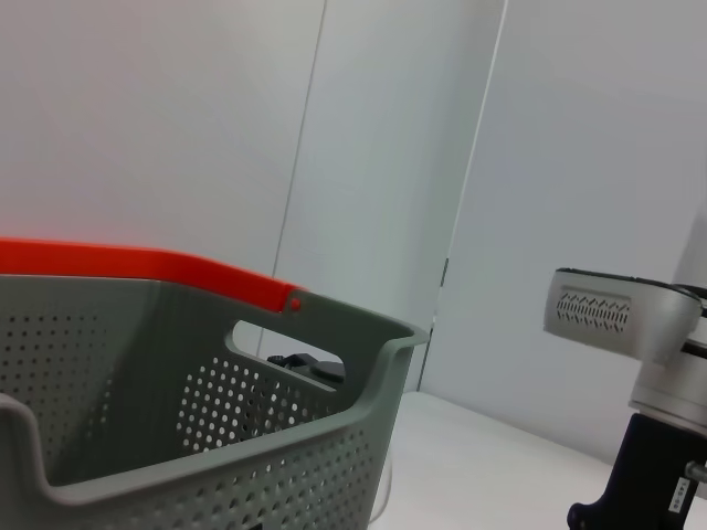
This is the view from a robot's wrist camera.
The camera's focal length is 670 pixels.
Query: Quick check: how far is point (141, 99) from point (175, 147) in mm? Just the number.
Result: 48
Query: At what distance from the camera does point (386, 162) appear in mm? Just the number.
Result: 813
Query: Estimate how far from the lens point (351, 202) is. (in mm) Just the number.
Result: 772
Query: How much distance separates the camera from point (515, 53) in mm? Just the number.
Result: 971
